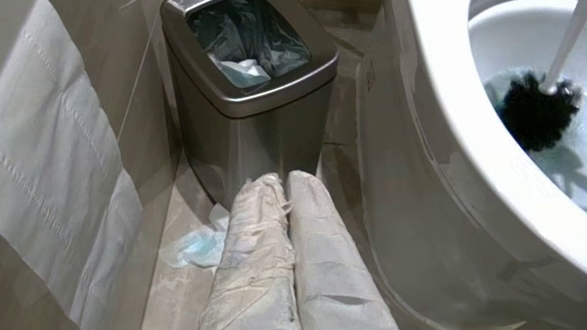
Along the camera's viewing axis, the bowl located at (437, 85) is 47.4 cm out.
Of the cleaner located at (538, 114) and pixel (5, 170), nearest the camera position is pixel (5, 170).
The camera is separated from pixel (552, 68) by 65.3 cm.
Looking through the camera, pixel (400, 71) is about 54.7 cm away.
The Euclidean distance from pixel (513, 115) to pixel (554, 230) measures 30.5 cm.
